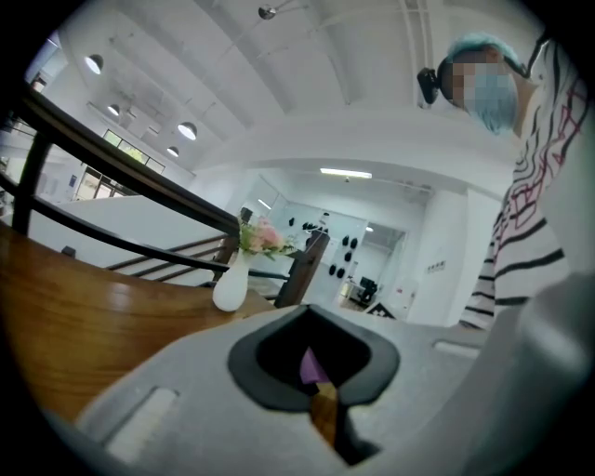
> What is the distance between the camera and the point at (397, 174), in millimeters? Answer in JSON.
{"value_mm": 1557}
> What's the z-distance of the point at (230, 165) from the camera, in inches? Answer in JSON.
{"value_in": 127.1}
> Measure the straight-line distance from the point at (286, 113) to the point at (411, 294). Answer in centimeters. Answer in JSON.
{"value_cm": 491.9}
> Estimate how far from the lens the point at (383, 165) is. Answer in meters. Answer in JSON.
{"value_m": 1.551}
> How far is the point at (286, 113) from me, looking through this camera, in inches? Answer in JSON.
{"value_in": 112.3}
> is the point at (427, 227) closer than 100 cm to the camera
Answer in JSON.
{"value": false}
